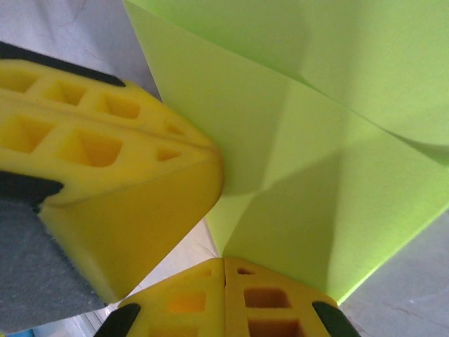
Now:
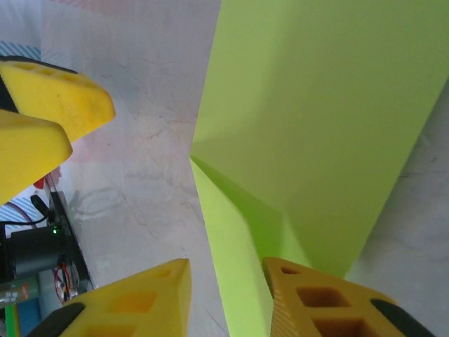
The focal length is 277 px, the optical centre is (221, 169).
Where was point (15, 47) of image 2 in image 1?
out of view
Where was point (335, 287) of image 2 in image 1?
on the gripper
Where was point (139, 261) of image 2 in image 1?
hidden
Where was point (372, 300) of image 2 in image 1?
on the gripper
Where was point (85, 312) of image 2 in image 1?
on the gripper
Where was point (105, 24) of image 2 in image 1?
out of view
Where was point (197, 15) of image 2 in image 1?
out of view
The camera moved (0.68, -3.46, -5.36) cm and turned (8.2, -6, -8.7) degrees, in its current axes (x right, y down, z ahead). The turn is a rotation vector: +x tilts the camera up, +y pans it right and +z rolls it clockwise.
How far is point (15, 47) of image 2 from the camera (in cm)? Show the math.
In image 1: out of view, so can't triangulate
Estimated depth ≈ 50.4 cm
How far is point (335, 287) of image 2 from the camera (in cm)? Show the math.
In image 1: it moves with the camera, so can't triangulate
Estimated depth ≈ 6.9 cm
